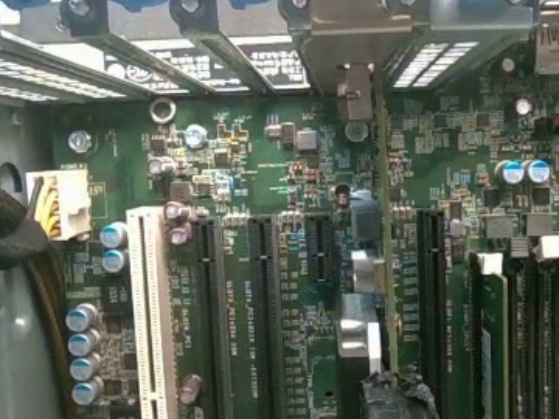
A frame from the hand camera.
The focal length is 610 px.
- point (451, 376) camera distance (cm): 22.5
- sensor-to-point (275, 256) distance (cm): 22.6
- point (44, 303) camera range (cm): 23.0
